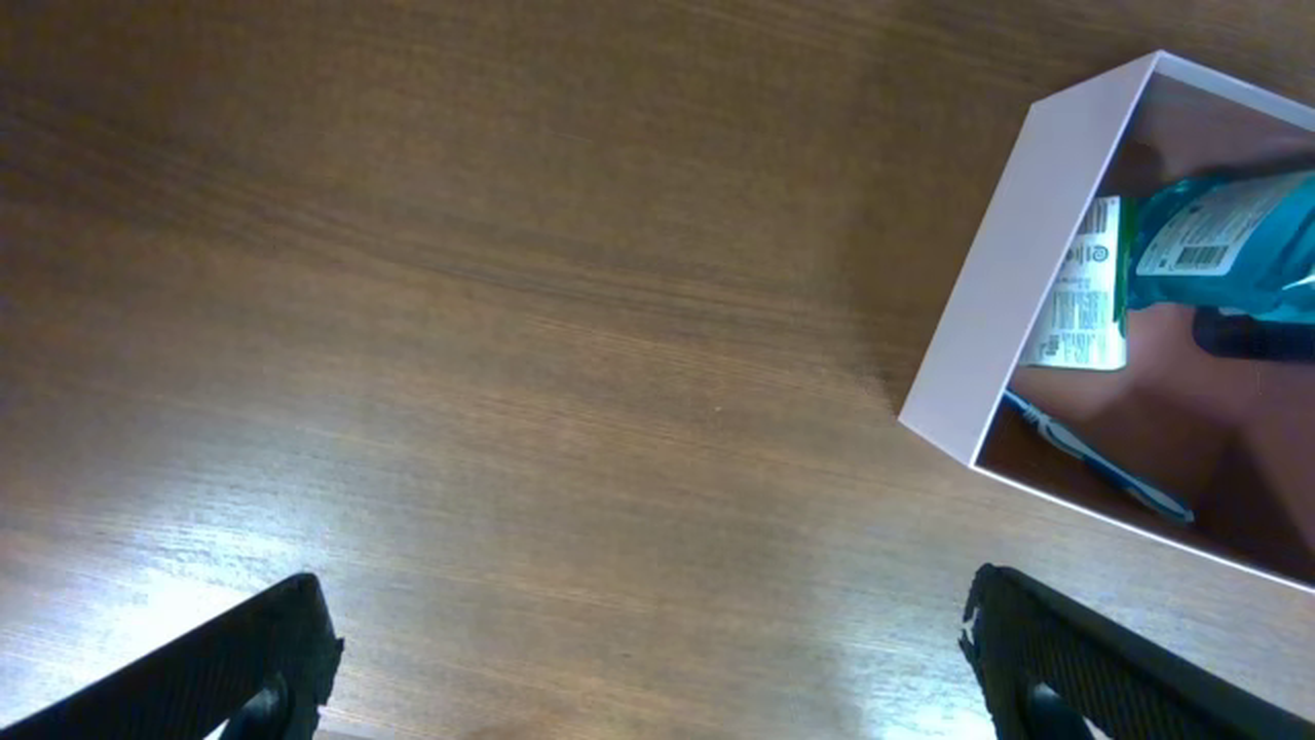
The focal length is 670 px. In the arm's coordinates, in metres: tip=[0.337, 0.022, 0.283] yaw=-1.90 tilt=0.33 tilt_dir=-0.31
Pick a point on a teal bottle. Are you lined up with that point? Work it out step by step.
Teal bottle: pixel (1235, 231)
Spot straight below the gripper: (663, 365)
Gap right in the picture ≈ 0.251 m
Gap up in the picture ≈ 0.072 m
Picture right, in the arm's axes = (cos(yaw), sin(yaw)) = (cos(-1.90), sin(-1.90)) = (-0.323, -0.946)
Picture up, in the arm's axes = (-sin(yaw), cos(yaw)) = (0.946, -0.323)
Move = gap right × picture right + gap up × picture up = 0.251 × (-0.323, -0.946) + 0.072 × (0.946, -0.323) = (-0.013, -0.261) m
Target = tip + move = (0.337, 0.022) + (-0.013, -0.261) = (0.324, -0.239) m
Length of the move = √((-0.013)² + (-0.261)²) = 0.261 m
Lined up (within 0.02 m)? 0.261 ≥ 0.02, so no
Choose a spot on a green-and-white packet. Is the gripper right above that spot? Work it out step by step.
Green-and-white packet: pixel (1083, 288)
Spot straight below the gripper: (663, 365)
Gap right in the picture ≈ 0.215 m
Gap up in the picture ≈ 0.046 m
Picture right, in the arm's axes = (cos(yaw), sin(yaw)) = (cos(-1.90), sin(-1.90)) = (-0.323, -0.946)
Picture up, in the arm's axes = (-sin(yaw), cos(yaw)) = (0.946, -0.323)
Move = gap right × picture right + gap up × picture up = 0.215 × (-0.323, -0.946) + 0.046 × (0.946, -0.323) = (-0.026, -0.218) m
Target = tip + move = (0.337, 0.022) + (-0.026, -0.218) = (0.311, -0.196) m
Length of the move = √((-0.026)² + (-0.218)²) = 0.220 m
Lined up (within 0.02 m)? 0.220 ≥ 0.02, so no
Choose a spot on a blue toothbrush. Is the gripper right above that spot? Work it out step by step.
Blue toothbrush: pixel (1100, 463)
Spot straight below the gripper: (663, 365)
Gap right in the picture ≈ 0.259 m
Gap up in the picture ≈ -0.056 m
Picture right, in the arm's axes = (cos(yaw), sin(yaw)) = (cos(-1.90), sin(-1.90)) = (-0.323, -0.946)
Picture up, in the arm's axes = (-sin(yaw), cos(yaw)) = (0.946, -0.323)
Move = gap right × picture right + gap up × picture up = 0.259 × (-0.323, -0.946) + (-0.056) × (0.946, -0.323) = (-0.137, -0.227) m
Target = tip + move = (0.337, 0.022) + (-0.137, -0.227) = (0.200, -0.205) m
Length of the move = √((-0.137)² + (-0.227)²) = 0.265 m
Lined up (within 0.02 m)? 0.265 ≥ 0.02, so no
